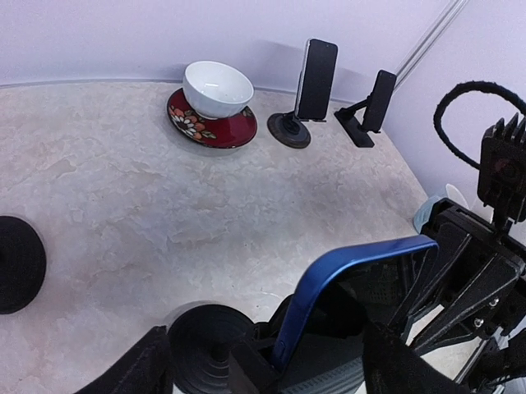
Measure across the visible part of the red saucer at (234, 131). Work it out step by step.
Actual span ≈ 15.1 cm
Opposite edges: (168, 110), (255, 134)
Apparent span = √((255 - 168)² + (134 - 110)²) = 90 px
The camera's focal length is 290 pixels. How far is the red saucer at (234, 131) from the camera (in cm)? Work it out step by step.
Depth = focal length · actual span / apparent span = 290 · 15.1 / 90 = 48.7 cm
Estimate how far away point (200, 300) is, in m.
0.31
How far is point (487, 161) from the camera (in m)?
0.11
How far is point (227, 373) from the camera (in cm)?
26.4
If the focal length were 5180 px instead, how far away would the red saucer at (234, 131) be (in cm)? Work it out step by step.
Depth = focal length · actual span / apparent span = 5180 · 15.1 / 90 = 869.1 cm
